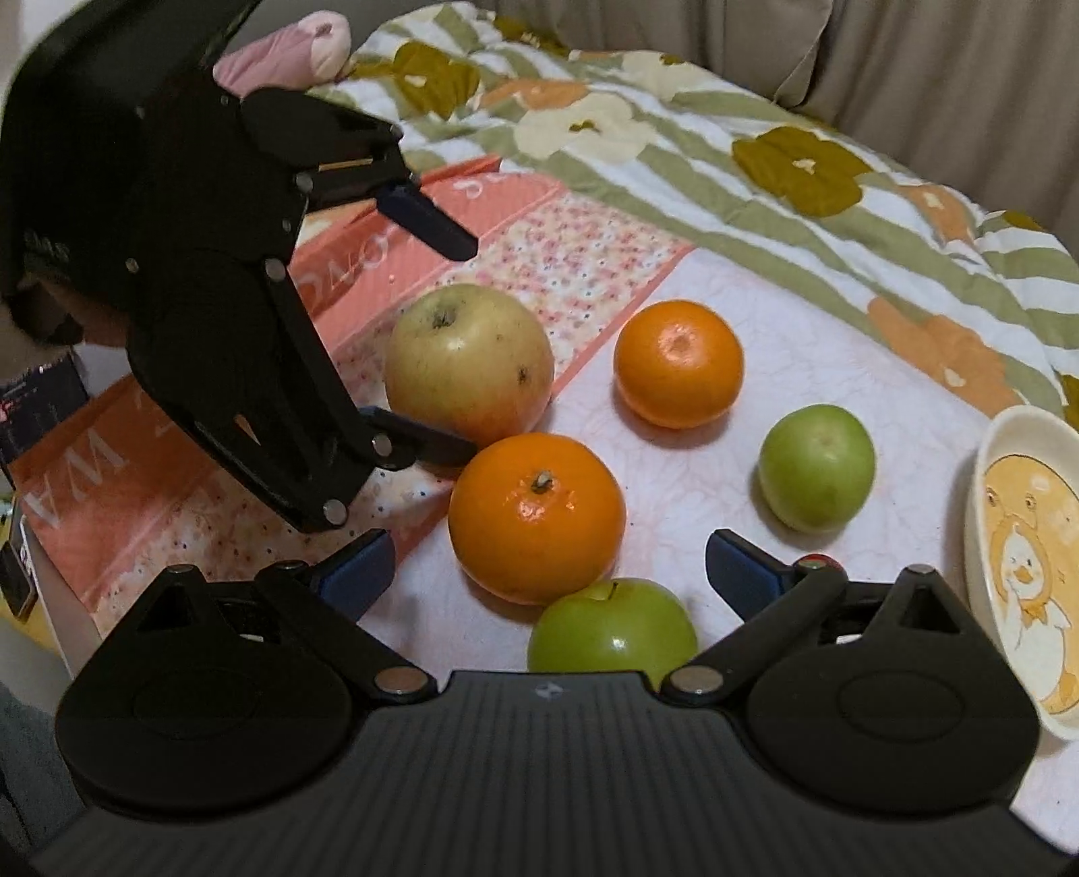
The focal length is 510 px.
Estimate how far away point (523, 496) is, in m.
0.16
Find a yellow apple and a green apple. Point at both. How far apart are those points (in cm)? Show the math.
Yellow apple: at (470, 360), depth ≈ 18.2 cm
Green apple: at (624, 623), depth ≈ 13.4 cm
Difference across the image ≈ 9.4 cm
Depth difference = 18.2 - 13.4 = 4.8 cm
Distance = √(difference across the image² + depth difference²) = √(9.4² + 4.8²) = 10.6 cm
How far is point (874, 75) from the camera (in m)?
0.79
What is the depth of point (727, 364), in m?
0.20
